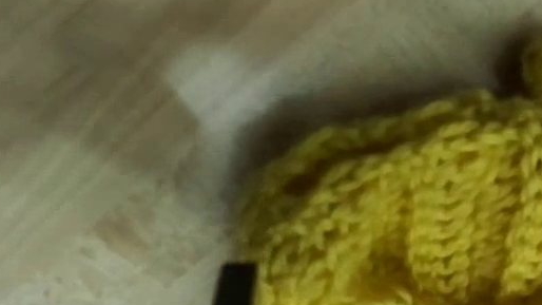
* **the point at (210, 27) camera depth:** 17 centimeters.
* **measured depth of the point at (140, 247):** 19 centimeters.
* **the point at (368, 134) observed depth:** 17 centimeters.
